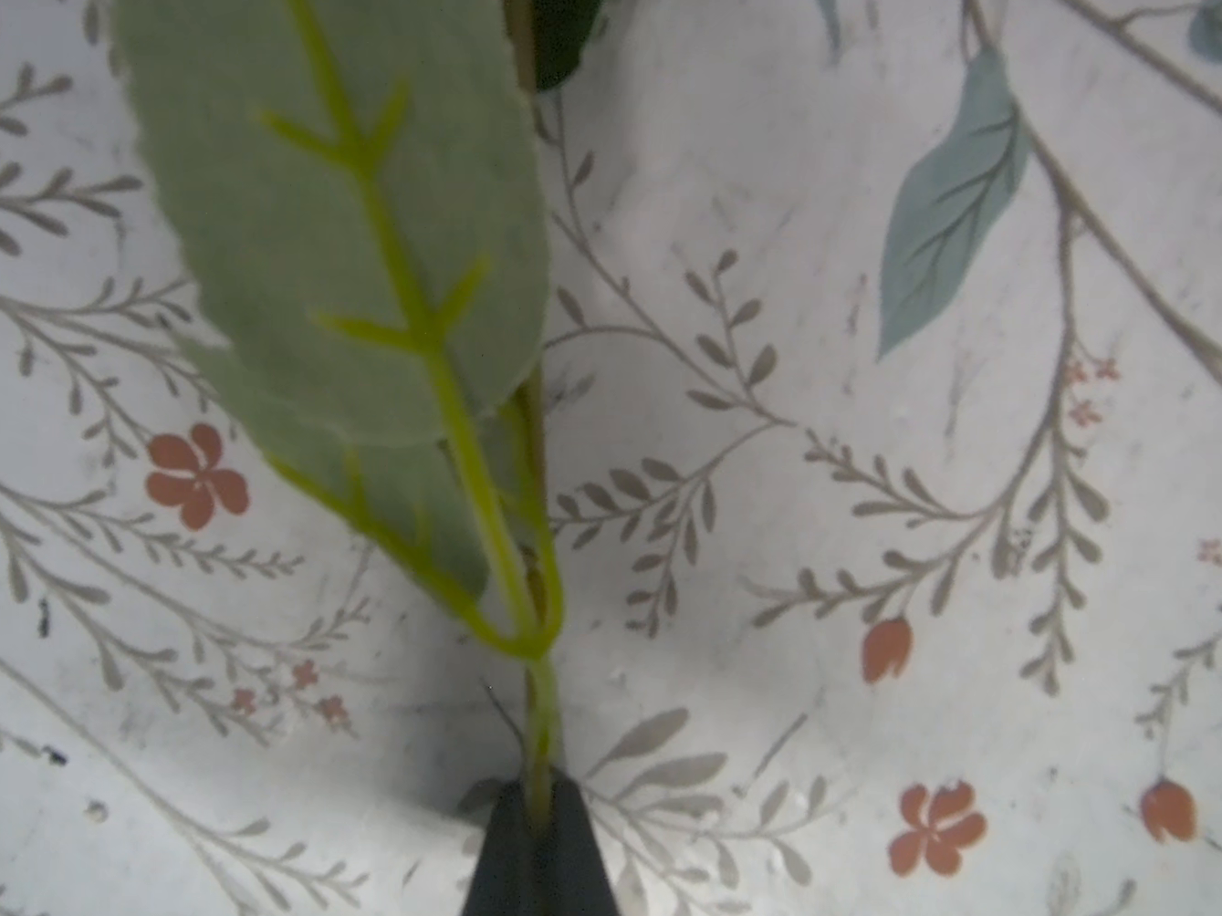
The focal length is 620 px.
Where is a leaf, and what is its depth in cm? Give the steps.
Pixel: (956, 190)
Edges: (902, 182), (988, 230)
Span in the image = sqrt((988 - 902)^2 + (230 - 182)^2) = 98 px
Real span: about 1.4 cm
Depth = focal length * real span / span in the image = 620 * 1.4 / 98 = 8.9 cm
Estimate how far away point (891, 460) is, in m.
0.092
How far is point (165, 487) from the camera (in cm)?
9.0
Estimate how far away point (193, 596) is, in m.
0.092
